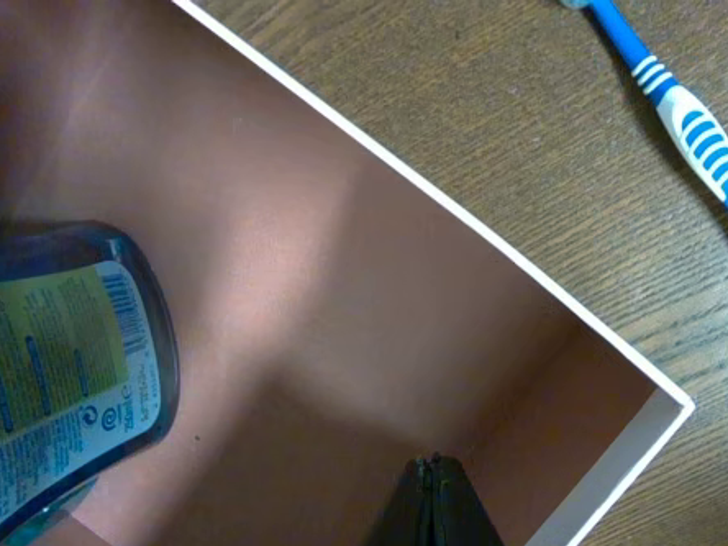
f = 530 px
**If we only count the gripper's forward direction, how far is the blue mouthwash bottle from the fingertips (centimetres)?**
4.5

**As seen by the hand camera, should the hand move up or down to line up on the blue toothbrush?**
up

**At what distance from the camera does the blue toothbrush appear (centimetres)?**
16.2

